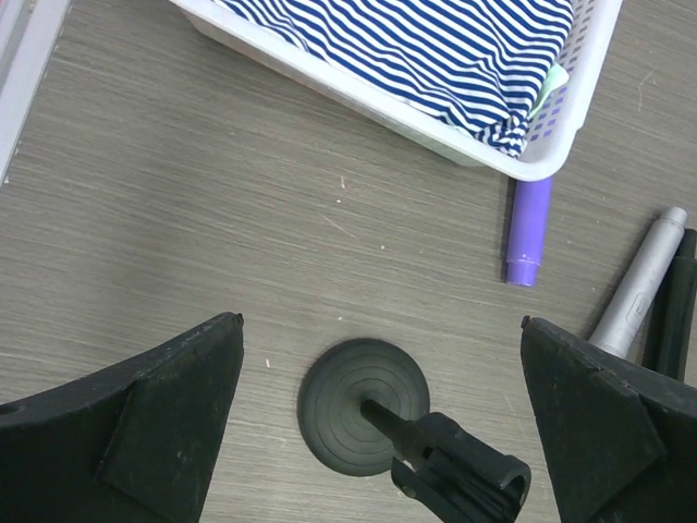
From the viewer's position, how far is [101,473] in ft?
0.258

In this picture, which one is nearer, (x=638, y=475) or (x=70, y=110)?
(x=638, y=475)

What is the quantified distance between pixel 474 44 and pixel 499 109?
68 millimetres

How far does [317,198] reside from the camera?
41.3cm

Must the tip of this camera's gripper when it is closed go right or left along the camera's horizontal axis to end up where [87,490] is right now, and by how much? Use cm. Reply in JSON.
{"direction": "left", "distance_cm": 5.0}

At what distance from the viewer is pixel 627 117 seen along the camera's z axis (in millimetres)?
488

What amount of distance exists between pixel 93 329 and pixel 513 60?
0.394 metres

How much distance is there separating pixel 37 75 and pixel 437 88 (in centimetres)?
31.3

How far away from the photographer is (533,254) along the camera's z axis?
1.364ft

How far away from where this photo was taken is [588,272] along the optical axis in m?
0.458

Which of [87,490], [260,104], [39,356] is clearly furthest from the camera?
[260,104]

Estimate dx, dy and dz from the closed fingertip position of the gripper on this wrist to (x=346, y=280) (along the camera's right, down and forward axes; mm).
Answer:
(-11, -2, 262)

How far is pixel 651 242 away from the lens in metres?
0.457

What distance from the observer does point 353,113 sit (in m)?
0.427

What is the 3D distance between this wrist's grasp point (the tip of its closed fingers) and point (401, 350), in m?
0.266

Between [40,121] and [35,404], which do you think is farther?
[40,121]

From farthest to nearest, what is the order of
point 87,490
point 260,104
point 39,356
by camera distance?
point 260,104 > point 39,356 > point 87,490

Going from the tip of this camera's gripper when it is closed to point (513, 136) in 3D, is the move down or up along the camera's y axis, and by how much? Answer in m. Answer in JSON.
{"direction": "up", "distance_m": 0.115}

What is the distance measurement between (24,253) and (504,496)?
1.206 ft

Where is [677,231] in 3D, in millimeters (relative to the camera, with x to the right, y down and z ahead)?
(341, -31, 456)

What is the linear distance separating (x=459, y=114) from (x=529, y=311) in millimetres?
199

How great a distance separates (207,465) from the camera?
0.123 meters

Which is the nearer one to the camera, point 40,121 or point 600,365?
point 600,365

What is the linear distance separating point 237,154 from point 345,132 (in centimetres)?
9.6

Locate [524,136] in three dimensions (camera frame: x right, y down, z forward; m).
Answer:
(0.147, -0.104, 0.380)

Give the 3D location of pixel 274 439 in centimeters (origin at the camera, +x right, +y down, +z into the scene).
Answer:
(-5.9, 14.4, 38.6)

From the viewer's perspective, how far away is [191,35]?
16.01 inches
